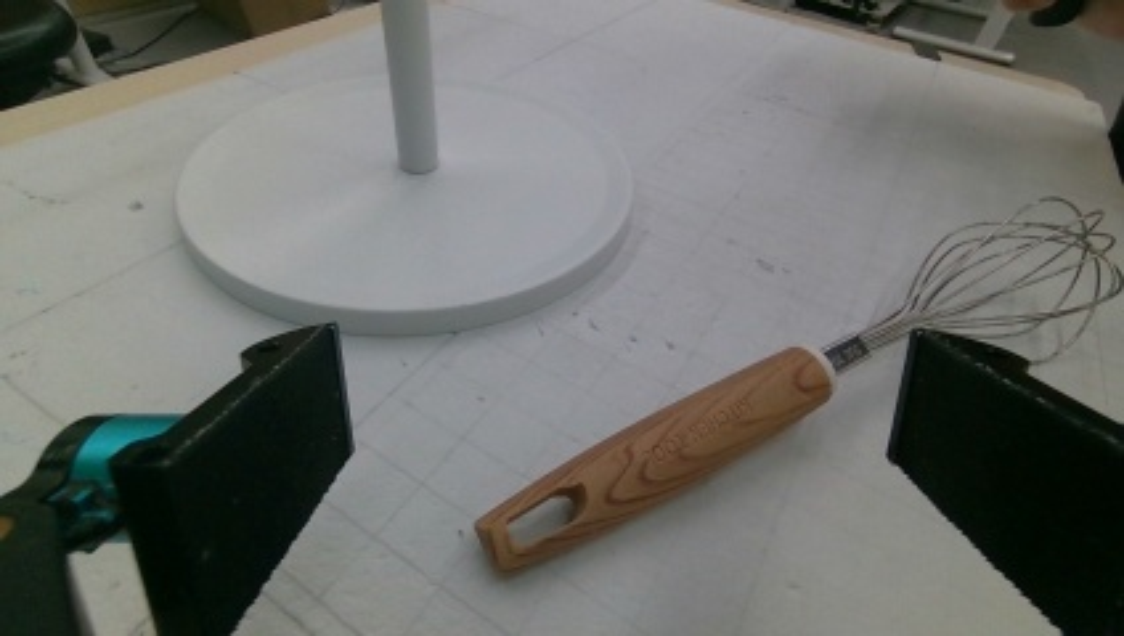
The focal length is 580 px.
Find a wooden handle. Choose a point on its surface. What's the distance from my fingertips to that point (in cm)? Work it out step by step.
Where the fingertips would meet: pixel (611, 356), depth ≈ 11.4 cm
Wooden handle: pixel (626, 475), depth ≈ 16.2 cm
Forward = object depth - fingertip depth = 16.2 - 11.4 = 4.8 cm
Right of the fingertips ≈ 0.9 cm
Down from the fingertips ≈ 3.7 cm
Distance = √(forward² + right² + down²) = √(4.8² + 0.9² + 3.7²) = 6.1 cm
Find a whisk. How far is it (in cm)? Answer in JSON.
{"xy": [1040, 253], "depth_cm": 29.3}
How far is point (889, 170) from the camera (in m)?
0.34
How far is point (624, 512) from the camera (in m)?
0.16
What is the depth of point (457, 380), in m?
0.20
